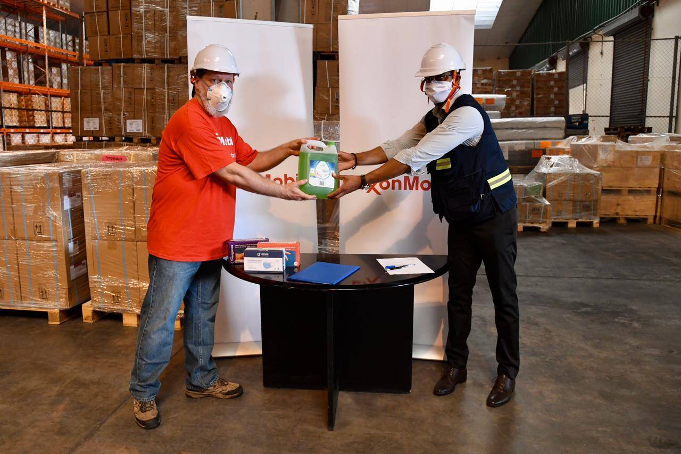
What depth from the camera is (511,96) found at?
1107 centimetres

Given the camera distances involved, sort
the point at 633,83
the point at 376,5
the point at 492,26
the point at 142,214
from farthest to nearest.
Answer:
1. the point at 492,26
2. the point at 376,5
3. the point at 633,83
4. the point at 142,214

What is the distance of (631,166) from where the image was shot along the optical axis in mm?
8148

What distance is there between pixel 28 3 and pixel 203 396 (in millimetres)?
11262

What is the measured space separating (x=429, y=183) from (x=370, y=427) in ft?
5.02

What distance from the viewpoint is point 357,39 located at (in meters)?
3.25

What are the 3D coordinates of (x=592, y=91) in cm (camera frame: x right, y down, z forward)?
(664, -357, 1362)

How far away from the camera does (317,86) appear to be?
5543 mm

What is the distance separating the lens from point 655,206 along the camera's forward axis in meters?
8.33

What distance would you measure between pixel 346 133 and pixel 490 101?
22.5 ft

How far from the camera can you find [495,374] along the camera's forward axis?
324 cm

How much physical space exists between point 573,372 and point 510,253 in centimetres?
108

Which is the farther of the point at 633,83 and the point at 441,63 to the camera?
the point at 633,83

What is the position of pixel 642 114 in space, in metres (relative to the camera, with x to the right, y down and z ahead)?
(6.53, -2.44, 11.18)

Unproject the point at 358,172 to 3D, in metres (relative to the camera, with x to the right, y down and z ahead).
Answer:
(0.12, -0.36, 3.41)

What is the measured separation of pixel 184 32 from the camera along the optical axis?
5.98 meters

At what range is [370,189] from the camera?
337 centimetres

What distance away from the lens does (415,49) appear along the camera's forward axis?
3.21m

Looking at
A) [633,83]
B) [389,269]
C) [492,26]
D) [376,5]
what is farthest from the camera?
[492,26]

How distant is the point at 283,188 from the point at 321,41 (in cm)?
339

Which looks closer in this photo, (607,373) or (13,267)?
(607,373)

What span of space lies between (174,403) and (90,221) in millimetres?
1815
